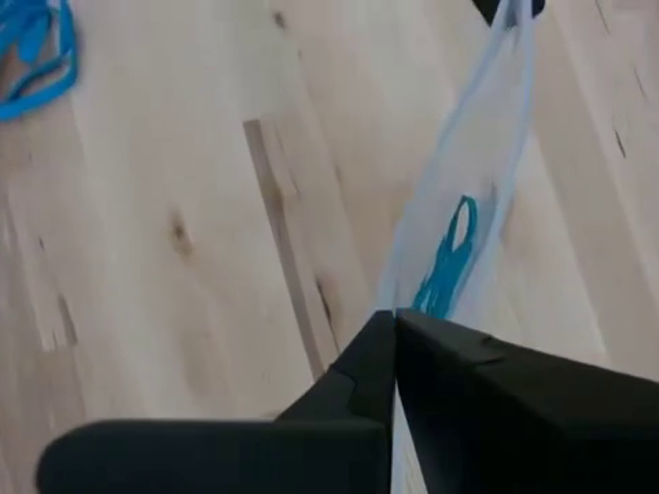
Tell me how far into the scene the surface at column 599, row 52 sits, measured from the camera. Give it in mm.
It's roughly 289 millimeters from the lens.

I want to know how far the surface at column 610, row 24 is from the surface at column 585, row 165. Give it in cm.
Approximately 10.4 centimeters.

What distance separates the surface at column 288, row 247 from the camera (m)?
Looks like 0.259 meters.

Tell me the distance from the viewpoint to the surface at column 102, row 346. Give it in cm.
The surface at column 102, row 346 sits about 24.5 centimeters away.

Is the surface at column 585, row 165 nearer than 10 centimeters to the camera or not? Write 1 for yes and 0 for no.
0

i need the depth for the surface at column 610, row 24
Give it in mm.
It's roughly 293 millimeters from the lens.

